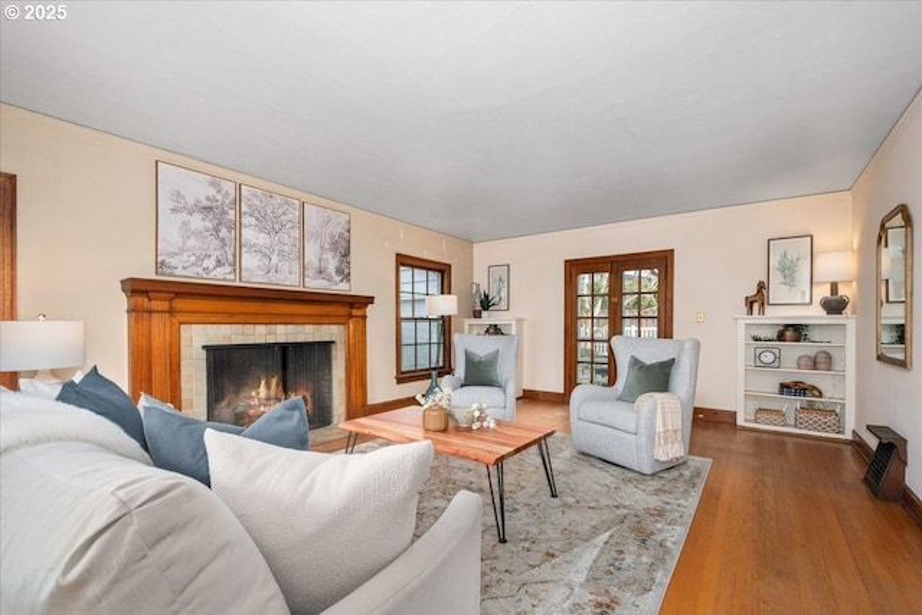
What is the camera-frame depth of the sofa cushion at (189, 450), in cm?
102.0
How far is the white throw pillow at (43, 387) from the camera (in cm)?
132.2
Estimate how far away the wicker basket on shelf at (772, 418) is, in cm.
434.8
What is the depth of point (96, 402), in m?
1.162
